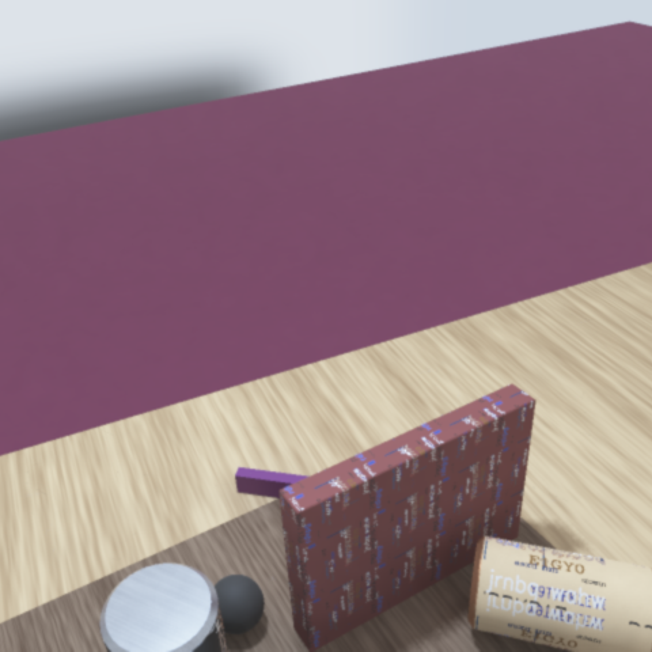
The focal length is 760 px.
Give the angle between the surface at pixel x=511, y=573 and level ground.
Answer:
22 degrees
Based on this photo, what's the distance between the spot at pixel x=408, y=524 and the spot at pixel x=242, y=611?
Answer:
137mm
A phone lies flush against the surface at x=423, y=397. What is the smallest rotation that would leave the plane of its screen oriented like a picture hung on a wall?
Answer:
90 degrees
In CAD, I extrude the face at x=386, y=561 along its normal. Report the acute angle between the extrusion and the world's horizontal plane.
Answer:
0 degrees
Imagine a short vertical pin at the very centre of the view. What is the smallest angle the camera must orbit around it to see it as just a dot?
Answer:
57 degrees
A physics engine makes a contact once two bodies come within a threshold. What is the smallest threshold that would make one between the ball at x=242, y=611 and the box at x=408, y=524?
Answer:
22mm
